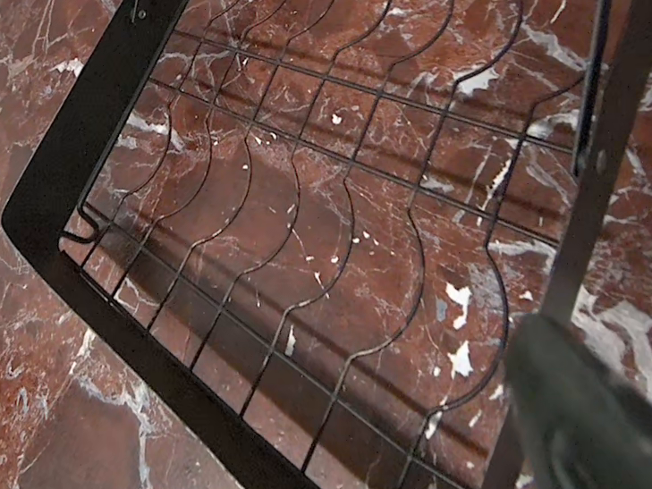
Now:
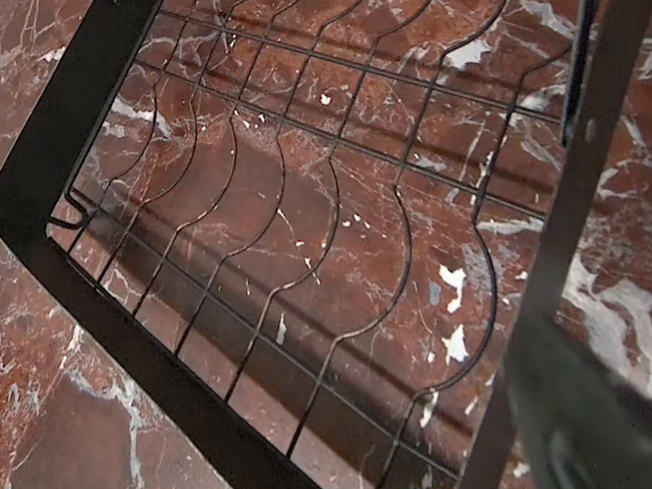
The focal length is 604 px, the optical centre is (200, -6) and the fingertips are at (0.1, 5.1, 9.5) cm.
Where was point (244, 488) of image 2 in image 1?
out of view
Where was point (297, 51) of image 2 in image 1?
[310, 73]
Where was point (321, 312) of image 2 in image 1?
[330, 326]
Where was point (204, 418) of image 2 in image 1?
[217, 426]
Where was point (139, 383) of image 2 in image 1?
[156, 389]
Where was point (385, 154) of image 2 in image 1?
[395, 175]
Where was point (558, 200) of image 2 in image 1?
[569, 228]
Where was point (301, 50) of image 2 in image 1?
[315, 73]
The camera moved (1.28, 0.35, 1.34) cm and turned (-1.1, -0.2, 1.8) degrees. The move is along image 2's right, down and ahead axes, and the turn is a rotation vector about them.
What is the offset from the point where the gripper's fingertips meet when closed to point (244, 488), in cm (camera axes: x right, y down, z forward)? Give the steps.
Same point in image 1: out of view, so can't triangulate
Estimated depth ≈ 21.7 cm
Right of the camera ≈ 1.6 cm
Down from the camera ≈ 16.6 cm
Offset = (right, down, depth) - fingertips = (1.6, 16.6, 21.7) - (0.1, 5.1, 9.5) = (1.5, 11.5, 12.2) cm
Between the fingers? no
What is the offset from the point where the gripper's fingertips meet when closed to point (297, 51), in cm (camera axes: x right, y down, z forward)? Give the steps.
Same point in image 1: (310, 73)
Lens distortion: small
Without the rotation = (310, 73) rotated by (1.1, 0.2, -1.8) degrees = (314, 58)
Disparity in x = 314 - 297 = 17 px
Pixels from centre = 314 - 200 = 114 px
Depth = (focal length · move right - pixels from centre · move ahead) / disparity = (604 · 1.28 - 114 · 1.34) / 17 = (773.12 - 152.76) / 17 = 620.36 / 17 = 36.5 cm
Right of the camera ≈ 5.8 cm
Down from the camera ≈ 3.2 cm
Offset = (right, down, depth) - fingertips = (5.8, 3.2, 36.5) - (0.1, 5.1, 9.5) = (5.7, -1.9, 27.0) cm
Between the fingers? no
